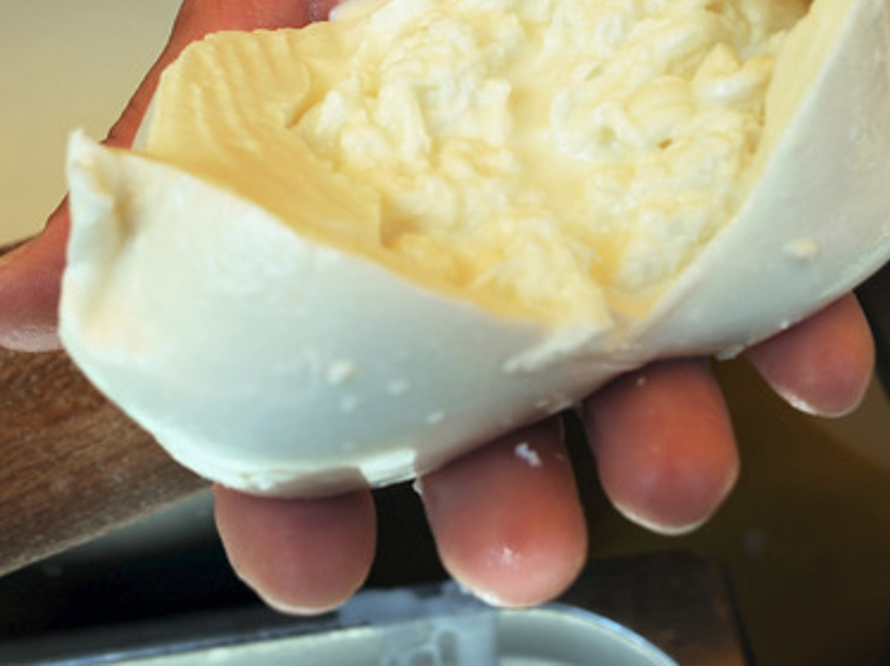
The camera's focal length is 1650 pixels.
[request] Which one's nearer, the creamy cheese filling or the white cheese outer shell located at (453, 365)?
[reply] white cheese outer shell
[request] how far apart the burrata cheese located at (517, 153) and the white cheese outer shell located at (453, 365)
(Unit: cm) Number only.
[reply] 4.4
